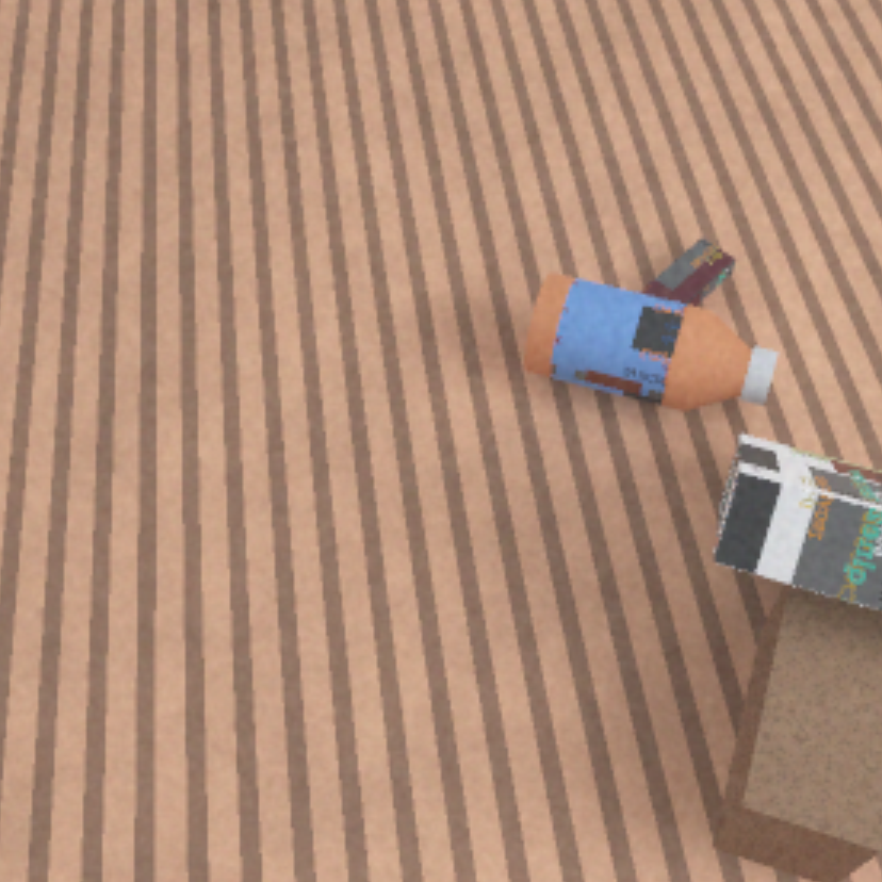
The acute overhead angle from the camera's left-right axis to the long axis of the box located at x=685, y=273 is 45°.
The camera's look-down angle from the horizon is 57°.
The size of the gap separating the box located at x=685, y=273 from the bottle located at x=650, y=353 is 1.2 centimeters.
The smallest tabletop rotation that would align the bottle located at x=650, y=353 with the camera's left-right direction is 20°.
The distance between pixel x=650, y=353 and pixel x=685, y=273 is 10.0 centimeters.
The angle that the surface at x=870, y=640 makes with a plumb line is 90°.
